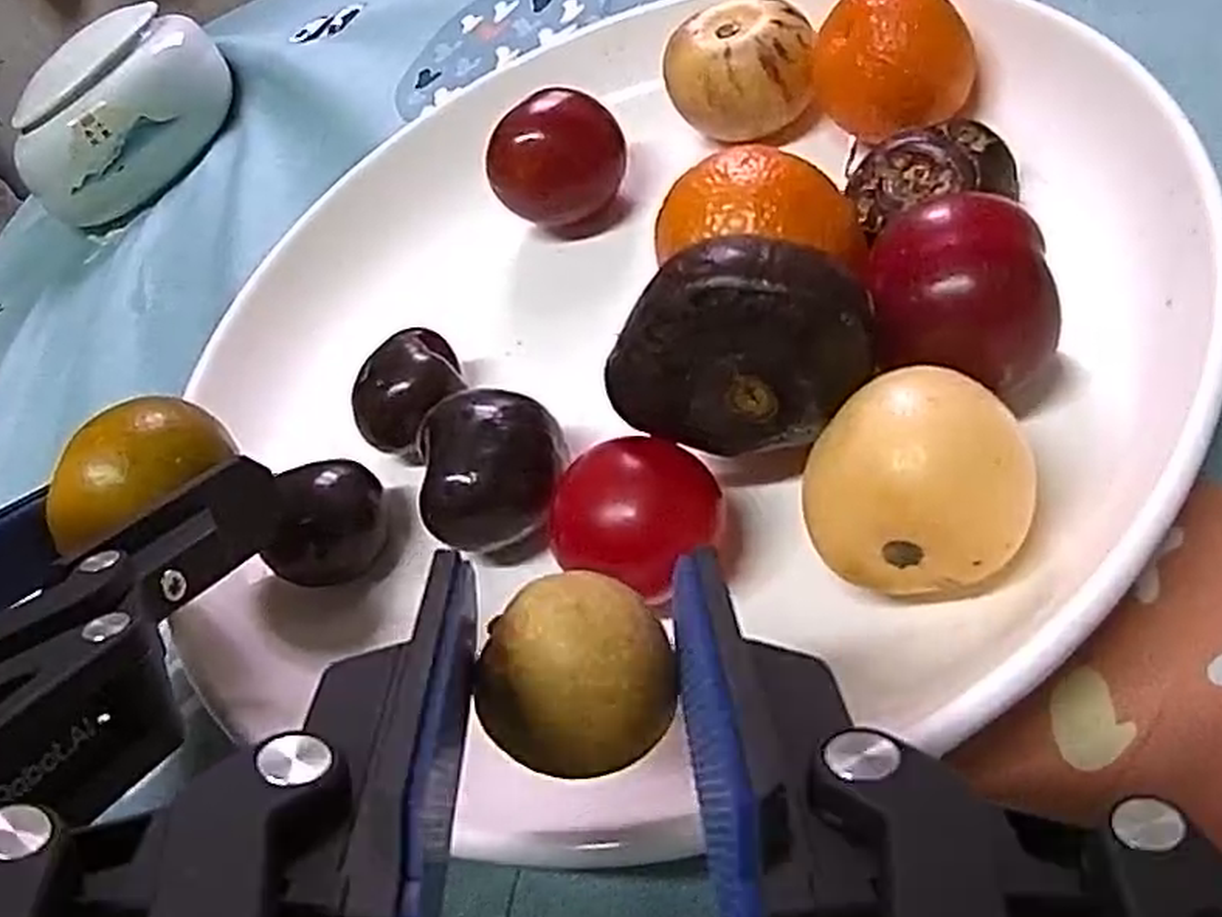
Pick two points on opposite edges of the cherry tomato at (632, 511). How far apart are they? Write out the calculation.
Actual size ~ 3.1 cm
Opposite edges: (559, 482), (715, 545)
Size in pixels = sqrt((715 - 559)**2 + (545 - 482)**2) = 168 px
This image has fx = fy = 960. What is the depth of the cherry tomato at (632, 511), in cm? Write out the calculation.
Depth = focal length * actual size / size in pixels = 960 * 3.1 / 168 = 17.7 cm
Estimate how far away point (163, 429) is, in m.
0.172
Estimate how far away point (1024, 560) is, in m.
0.142
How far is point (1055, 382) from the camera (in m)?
0.171
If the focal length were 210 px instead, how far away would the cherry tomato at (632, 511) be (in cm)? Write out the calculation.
Depth = focal length * actual size / size in pixels = 210 * 3.1 / 168 = 3.9 cm
